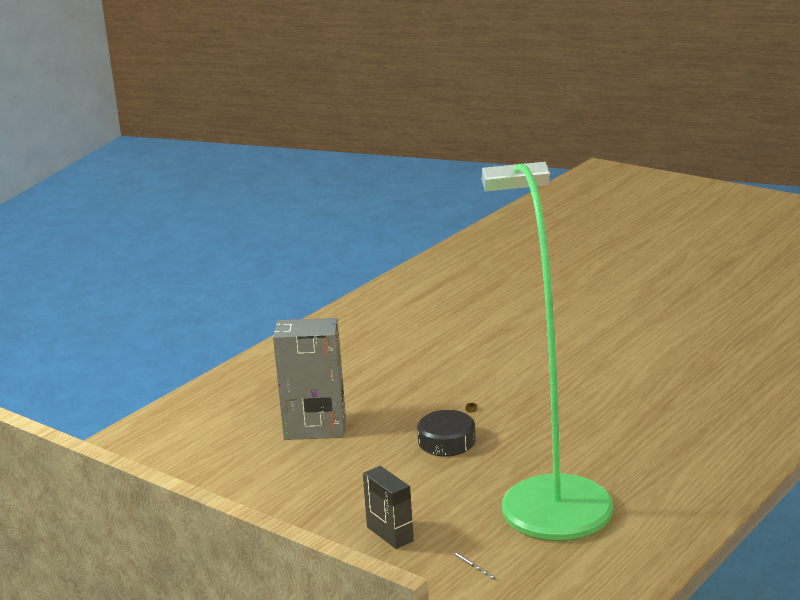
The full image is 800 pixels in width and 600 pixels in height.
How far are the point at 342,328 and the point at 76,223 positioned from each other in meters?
2.67

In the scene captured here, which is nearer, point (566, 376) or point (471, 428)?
point (471, 428)

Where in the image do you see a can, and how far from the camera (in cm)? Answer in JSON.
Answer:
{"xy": [446, 433], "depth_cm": 208.6}

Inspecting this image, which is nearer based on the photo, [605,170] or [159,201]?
[605,170]

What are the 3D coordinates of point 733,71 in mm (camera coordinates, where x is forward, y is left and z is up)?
(4807, -1110, 761)

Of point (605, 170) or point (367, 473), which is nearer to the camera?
point (367, 473)

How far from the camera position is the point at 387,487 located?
6.117 ft

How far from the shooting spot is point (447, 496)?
6.551 feet

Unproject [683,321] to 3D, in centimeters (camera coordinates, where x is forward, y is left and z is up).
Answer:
(245.8, -48.3, -3.7)

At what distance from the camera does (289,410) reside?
7.038 ft

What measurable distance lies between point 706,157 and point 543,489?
3206mm

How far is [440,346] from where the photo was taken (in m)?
2.42

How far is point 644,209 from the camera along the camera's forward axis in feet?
9.67

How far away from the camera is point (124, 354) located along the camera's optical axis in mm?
3996

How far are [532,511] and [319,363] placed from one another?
0.40 m

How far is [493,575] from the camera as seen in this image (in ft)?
5.95

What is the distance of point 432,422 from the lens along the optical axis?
2118mm

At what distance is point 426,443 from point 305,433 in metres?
0.19
